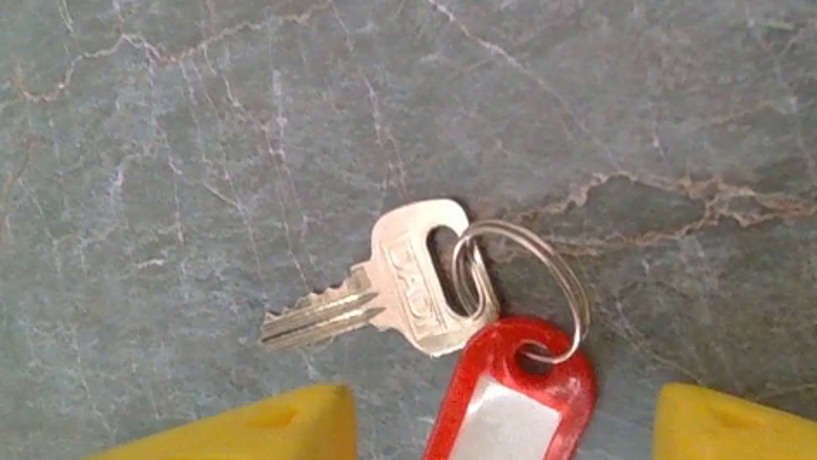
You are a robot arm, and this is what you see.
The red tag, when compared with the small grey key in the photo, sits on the right.
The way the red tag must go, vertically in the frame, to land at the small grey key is up.
